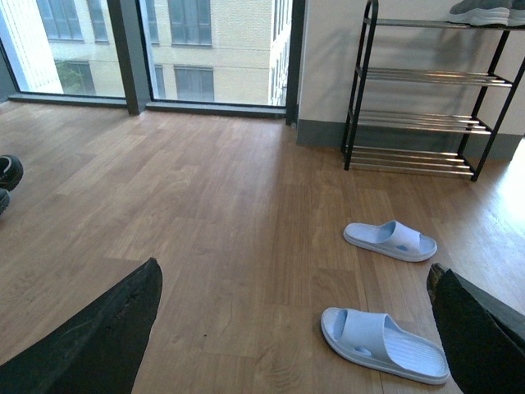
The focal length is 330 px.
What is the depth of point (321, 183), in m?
1.191
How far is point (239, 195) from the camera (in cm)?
110.5
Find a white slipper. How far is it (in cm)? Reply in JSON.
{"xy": [367, 338], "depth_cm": 61.2}
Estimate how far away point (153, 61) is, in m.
1.979
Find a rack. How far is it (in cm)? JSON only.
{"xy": [447, 164], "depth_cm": 135.0}
